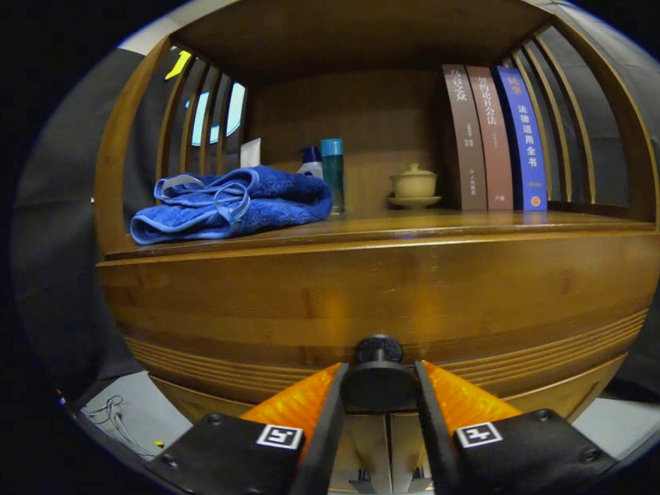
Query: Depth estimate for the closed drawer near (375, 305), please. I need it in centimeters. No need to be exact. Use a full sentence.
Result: The closed drawer near (375, 305) sits 13 cm from the camera.
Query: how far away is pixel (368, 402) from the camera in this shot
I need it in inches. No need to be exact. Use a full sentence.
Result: Relative to the camera, pixel (368, 402) sits at a depth of 4 in.
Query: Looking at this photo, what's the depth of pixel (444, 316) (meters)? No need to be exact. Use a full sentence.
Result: Pixel (444, 316) appears at a camera distance of 0.13 m.
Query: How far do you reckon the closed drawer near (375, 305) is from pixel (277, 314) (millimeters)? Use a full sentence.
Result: The direct distance between the closed drawer near (375, 305) and pixel (277, 314) works out to 60 mm.
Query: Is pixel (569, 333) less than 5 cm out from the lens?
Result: No.
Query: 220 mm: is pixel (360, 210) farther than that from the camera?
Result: Yes.
